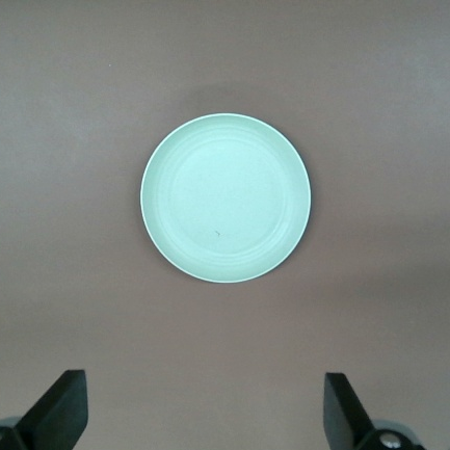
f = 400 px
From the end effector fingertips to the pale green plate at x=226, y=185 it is 40.8 centimetres.
